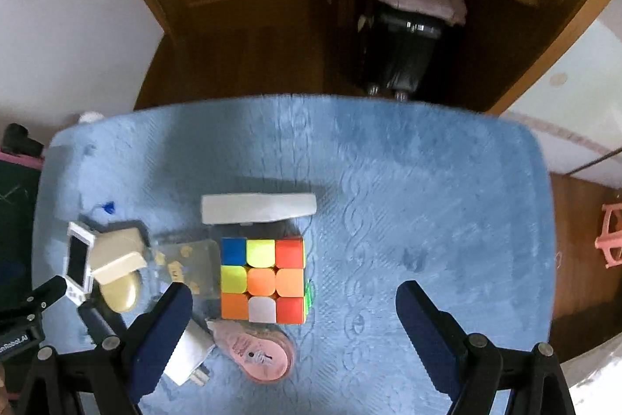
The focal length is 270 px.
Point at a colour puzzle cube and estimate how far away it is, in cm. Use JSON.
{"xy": [264, 278], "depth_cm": 16.0}
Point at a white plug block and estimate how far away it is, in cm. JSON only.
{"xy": [189, 355], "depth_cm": 18.0}
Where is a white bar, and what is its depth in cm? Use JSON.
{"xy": [257, 206], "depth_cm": 17.9}
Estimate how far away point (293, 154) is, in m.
0.224
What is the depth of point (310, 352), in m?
0.197
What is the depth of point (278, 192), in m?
0.220
